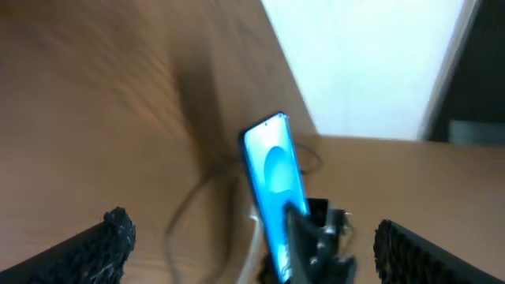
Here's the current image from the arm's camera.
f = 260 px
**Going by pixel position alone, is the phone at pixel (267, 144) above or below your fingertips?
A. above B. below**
A

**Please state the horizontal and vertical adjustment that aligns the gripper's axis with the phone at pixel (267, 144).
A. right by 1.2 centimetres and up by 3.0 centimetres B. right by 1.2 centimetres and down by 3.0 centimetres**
B

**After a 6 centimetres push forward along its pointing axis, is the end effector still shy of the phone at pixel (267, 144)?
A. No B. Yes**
B

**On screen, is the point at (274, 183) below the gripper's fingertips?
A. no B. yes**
A

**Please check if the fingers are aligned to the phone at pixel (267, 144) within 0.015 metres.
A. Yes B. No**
B

